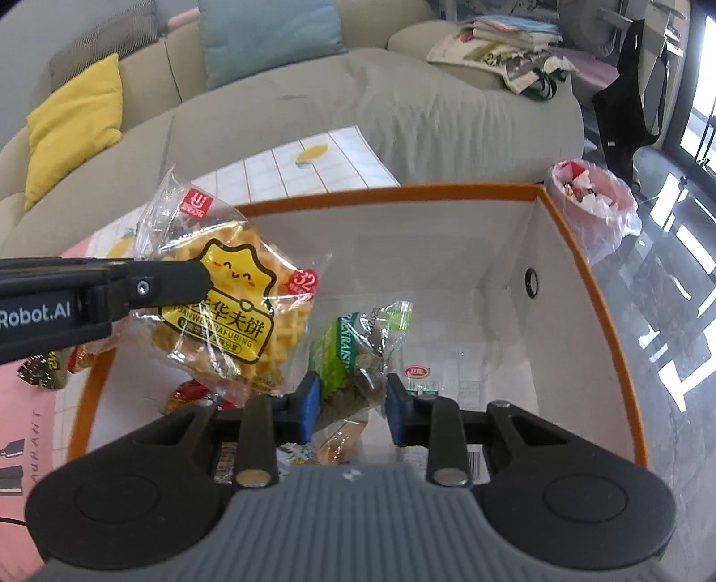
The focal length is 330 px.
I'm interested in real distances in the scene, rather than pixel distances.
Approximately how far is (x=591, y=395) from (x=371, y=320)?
5.22 inches

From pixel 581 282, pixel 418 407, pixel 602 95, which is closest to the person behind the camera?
pixel 418 407

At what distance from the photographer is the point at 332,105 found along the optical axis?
0.567 m

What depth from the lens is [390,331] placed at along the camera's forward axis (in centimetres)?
14.4

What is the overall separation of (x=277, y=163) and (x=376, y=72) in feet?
1.257

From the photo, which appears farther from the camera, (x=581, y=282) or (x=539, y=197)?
(x=539, y=197)

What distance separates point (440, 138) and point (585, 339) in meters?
0.570

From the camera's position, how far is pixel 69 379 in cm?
29.4

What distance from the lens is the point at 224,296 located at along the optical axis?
14.3 centimetres

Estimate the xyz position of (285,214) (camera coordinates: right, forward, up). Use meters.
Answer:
(-0.046, 0.221, 0.061)

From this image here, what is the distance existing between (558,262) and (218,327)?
0.662ft

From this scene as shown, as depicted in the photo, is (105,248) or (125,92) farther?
(125,92)

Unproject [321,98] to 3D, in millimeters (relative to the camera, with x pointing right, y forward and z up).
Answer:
(-64, 587, 413)

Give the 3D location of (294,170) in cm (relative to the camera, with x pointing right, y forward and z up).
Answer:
(-8.5, 45.3, 19.1)

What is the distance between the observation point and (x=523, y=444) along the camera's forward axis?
2.55 inches

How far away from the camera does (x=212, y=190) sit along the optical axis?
1.515 ft

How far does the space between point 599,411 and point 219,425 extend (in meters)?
0.179

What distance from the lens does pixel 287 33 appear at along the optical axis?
2.463 ft

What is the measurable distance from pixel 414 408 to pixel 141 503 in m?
0.080

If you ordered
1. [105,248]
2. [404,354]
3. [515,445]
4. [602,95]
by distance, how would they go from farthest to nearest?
1. [602,95]
2. [105,248]
3. [404,354]
4. [515,445]

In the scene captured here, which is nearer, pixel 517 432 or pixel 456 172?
pixel 517 432

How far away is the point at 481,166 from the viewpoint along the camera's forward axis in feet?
2.161

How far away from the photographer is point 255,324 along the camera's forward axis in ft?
0.485
